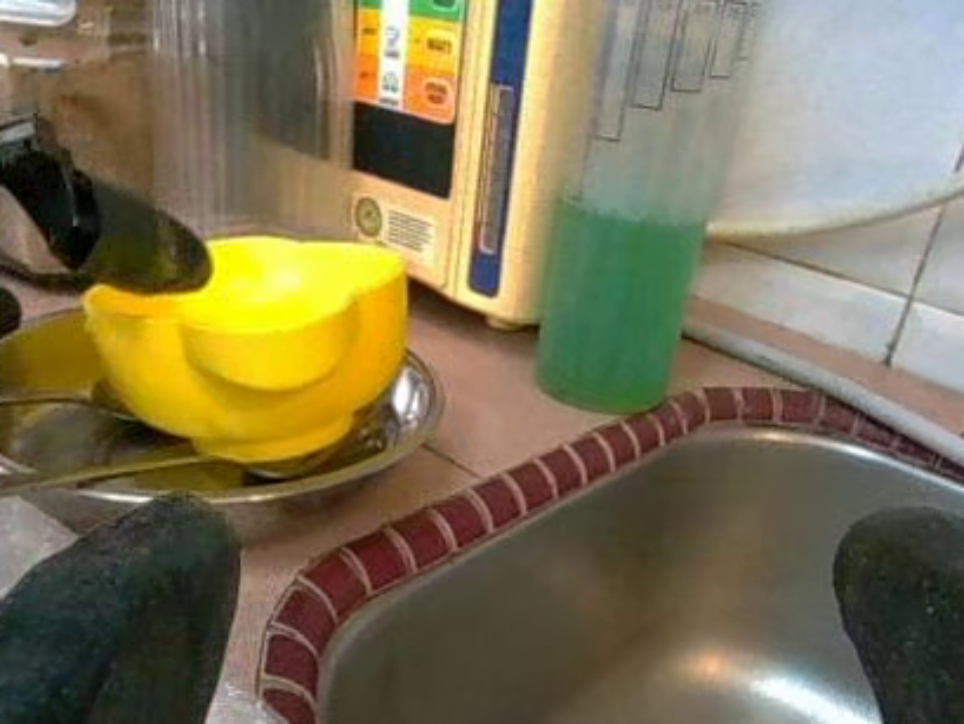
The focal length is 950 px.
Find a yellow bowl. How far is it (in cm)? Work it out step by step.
Position in the image: (258, 366)
Opposite edges: (97, 351), (404, 351)
Size in the image = 404 − 97 = 307 px
Actual size ≈ 9.5 cm
Distance from the camera = focal length × actual size ÷ size in the image = 950 × 9.5 ÷ 307 = 29.4 cm
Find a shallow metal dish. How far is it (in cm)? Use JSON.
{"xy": [48, 354], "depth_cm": 33.8}
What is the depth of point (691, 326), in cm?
48.6
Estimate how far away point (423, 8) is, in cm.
40.3
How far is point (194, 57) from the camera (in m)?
0.42
